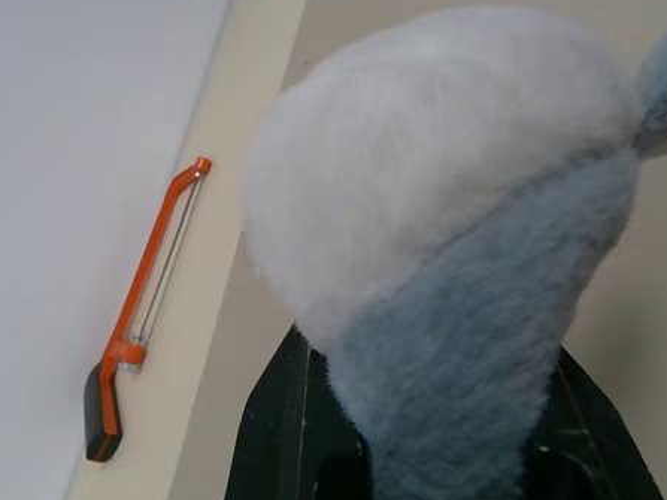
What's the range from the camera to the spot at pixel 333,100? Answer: 71 millimeters
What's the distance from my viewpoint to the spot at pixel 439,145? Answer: 61 millimeters
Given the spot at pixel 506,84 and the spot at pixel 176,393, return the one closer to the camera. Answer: The spot at pixel 506,84
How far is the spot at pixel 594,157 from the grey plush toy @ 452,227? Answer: 18 millimeters
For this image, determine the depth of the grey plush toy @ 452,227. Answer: 60 millimeters
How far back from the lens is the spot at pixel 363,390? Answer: 61 millimeters
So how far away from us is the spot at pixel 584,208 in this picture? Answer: 60 millimeters
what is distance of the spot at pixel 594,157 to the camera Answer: 62 millimeters
